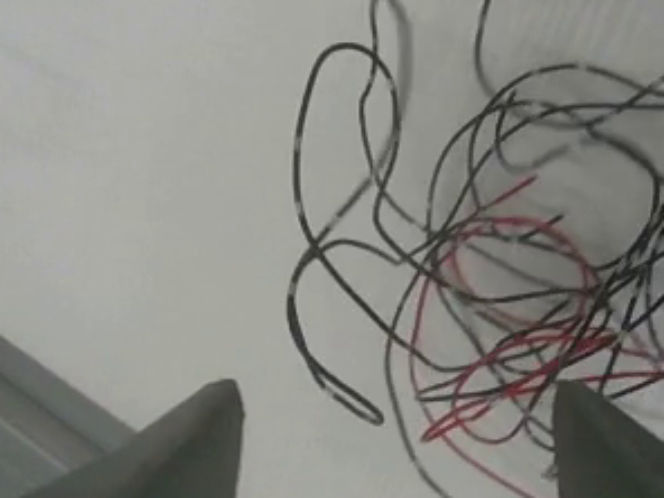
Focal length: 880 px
Input: need distance the spot at column 609, row 395 to the spot at column 369, row 445
Use cm. Leave out the unit.
Output: 8.8
Input: What's the camera depth reading for the spot at column 600, row 494 in cm? Leave out the unit.
Output: 11.2
Input: For this image, determine the depth of the spot at column 268, row 476. Use cm. Leave out the unit.
Output: 32.8
